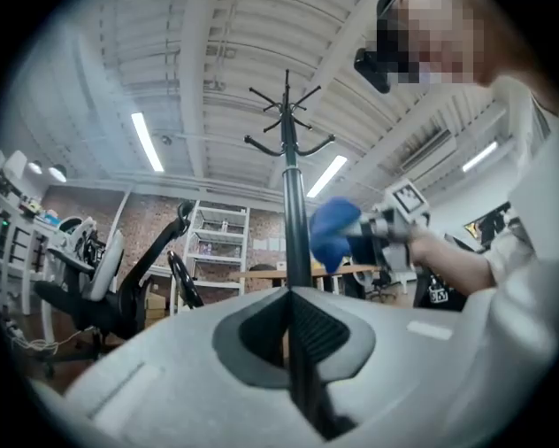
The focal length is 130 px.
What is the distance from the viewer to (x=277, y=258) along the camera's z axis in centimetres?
277.3

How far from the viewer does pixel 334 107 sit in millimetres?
1494

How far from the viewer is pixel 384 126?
5.256ft

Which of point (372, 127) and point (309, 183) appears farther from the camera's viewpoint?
point (309, 183)

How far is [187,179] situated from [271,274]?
2841 mm

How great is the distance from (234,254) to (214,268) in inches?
18.39

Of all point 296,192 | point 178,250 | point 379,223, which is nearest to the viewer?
point 379,223

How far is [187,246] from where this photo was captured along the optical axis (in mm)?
1795

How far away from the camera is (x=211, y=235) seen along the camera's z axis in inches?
81.10

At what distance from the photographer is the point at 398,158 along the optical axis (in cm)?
211.0

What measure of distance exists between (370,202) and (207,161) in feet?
14.627

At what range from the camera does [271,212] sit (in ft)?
10.514

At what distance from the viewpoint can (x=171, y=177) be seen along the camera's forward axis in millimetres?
2246

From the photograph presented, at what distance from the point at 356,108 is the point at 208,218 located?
10.463 ft

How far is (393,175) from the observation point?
8.567 ft

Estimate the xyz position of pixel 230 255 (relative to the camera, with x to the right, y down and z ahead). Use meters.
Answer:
(-0.953, 0.611, 2.478)

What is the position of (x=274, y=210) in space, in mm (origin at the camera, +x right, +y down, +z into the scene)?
(-118, -333, 3207)

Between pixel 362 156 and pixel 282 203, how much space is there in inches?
82.54

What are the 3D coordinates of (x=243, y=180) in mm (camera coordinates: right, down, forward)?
(-848, -1034, 3012)

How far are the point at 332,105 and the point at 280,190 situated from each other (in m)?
2.222

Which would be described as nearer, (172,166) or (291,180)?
(291,180)

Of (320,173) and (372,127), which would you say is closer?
(372,127)

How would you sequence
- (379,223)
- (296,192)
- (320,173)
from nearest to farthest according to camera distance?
(379,223) → (296,192) → (320,173)
